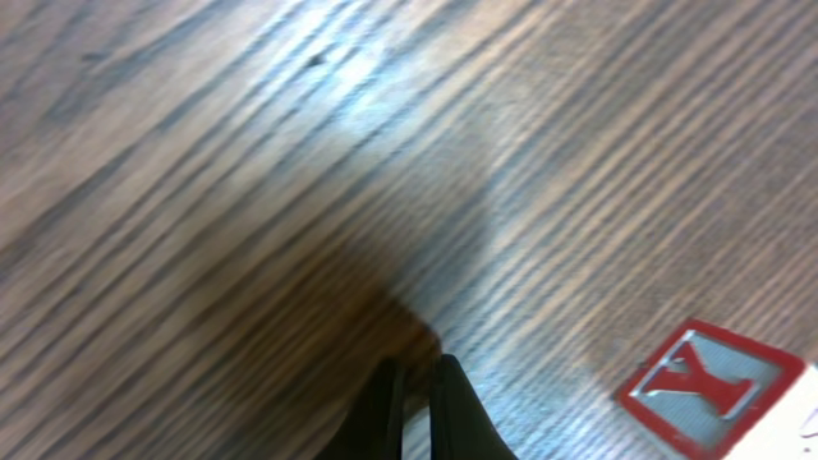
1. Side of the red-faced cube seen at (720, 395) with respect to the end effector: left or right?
right
